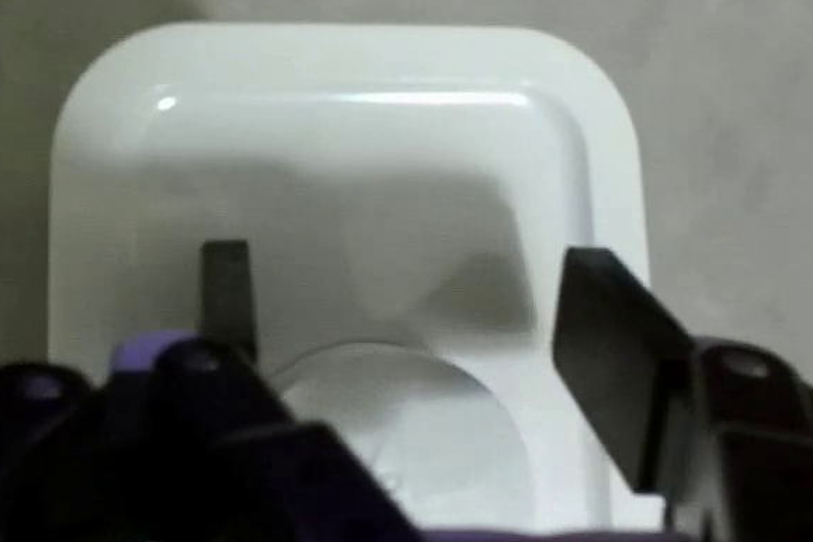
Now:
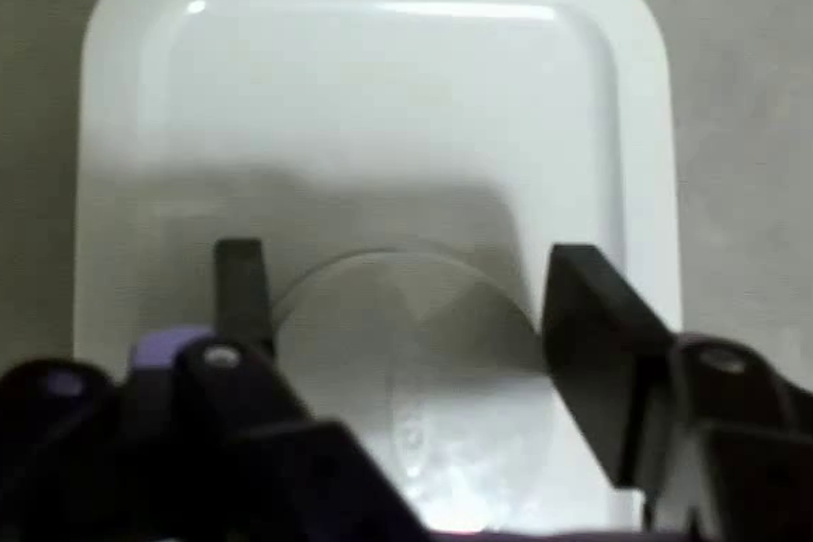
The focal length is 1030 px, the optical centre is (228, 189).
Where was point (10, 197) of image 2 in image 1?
[13, 253]
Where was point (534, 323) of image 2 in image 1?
moved
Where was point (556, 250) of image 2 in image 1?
moved
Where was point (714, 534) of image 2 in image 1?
on the gripper
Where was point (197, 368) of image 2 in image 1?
on the gripper
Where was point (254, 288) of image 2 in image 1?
on the gripper
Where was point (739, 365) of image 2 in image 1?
on the gripper
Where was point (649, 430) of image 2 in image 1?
on the gripper
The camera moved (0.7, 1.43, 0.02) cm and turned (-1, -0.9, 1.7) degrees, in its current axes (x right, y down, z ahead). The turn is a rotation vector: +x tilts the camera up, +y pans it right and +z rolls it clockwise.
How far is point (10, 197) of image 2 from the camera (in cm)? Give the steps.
Match in image 1: (13, 253)
Lens distortion: small
Without the rotation = (13, 253) rotated by (1, 0.9, -1.7) degrees = (32, 241)
Disparity in y = 241 - 197 = 44 px
Pixels from centre = 241 - 189 = 52 px
Depth = (focal length * move down - pixels from centre * move ahead) / disparity = (1030 * 1.43 - 52 * 0.02) / 44 = (1472.9 - 1.04) / 44 = 1471.86 / 44 = 33.5 cm
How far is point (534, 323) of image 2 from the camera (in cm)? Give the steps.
Match in image 1: it moved, so can't triangulate
Depth by eye ~ 18.0 cm
